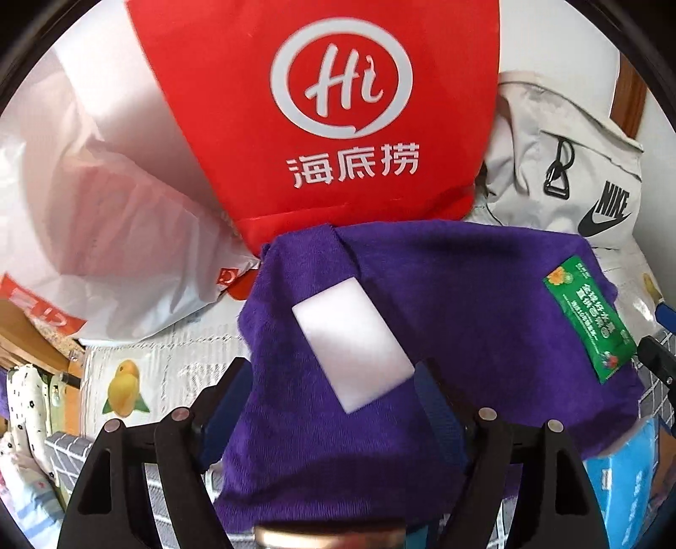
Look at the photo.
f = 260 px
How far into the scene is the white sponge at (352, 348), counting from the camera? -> 15.7cm
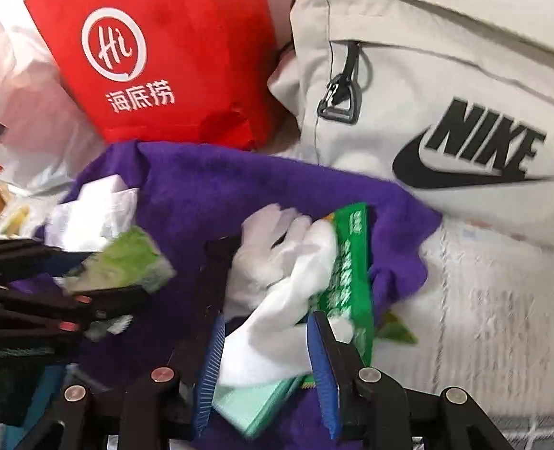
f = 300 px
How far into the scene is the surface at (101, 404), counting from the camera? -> 6.2cm
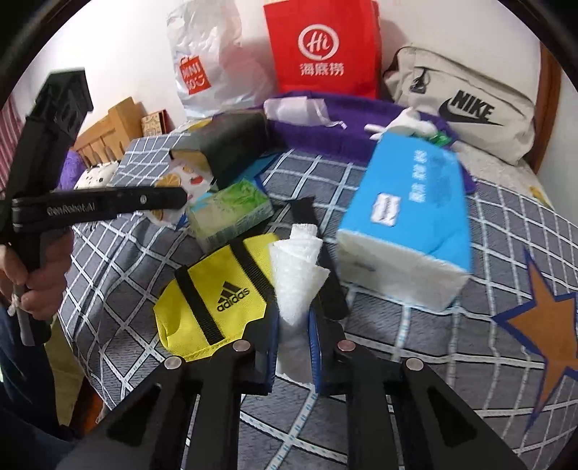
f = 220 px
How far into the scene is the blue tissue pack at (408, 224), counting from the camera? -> 11.8cm
